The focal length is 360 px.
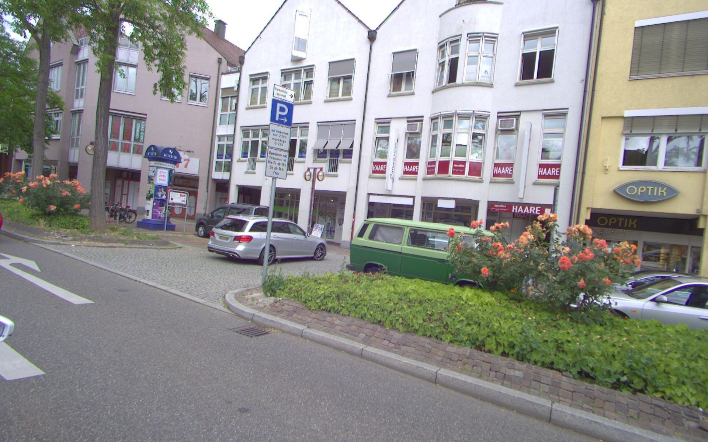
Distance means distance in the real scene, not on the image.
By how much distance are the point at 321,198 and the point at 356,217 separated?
5.48m

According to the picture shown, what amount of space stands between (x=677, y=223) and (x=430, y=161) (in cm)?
1033

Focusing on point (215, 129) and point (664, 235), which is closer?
point (664, 235)

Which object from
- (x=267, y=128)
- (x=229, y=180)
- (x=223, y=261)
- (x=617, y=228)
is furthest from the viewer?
(x=229, y=180)

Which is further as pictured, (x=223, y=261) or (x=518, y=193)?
(x=518, y=193)

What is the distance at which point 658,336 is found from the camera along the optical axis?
449cm

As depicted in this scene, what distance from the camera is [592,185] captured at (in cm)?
1443

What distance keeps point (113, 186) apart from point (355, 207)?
22.3 metres

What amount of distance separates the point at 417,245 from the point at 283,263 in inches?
188

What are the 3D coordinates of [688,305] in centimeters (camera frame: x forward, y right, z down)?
(788, 722, 157)

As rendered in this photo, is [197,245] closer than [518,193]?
Yes

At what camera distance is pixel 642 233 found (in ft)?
51.1

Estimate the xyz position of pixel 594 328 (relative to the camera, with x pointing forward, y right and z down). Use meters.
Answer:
(4.59, 3.01, 1.18)

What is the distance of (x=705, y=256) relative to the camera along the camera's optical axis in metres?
12.7

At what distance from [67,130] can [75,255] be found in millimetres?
25237

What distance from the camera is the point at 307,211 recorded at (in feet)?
70.8

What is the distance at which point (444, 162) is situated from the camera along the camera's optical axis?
17.2 m

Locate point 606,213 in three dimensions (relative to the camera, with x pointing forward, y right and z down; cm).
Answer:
(1588, 1094, -74)

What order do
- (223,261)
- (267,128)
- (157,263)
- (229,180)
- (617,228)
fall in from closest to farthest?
(267,128) → (157,263) → (223,261) → (617,228) → (229,180)

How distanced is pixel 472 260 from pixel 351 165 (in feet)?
48.6

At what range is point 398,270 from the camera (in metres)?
9.36

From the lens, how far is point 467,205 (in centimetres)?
1954

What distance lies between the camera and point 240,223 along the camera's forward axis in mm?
12527
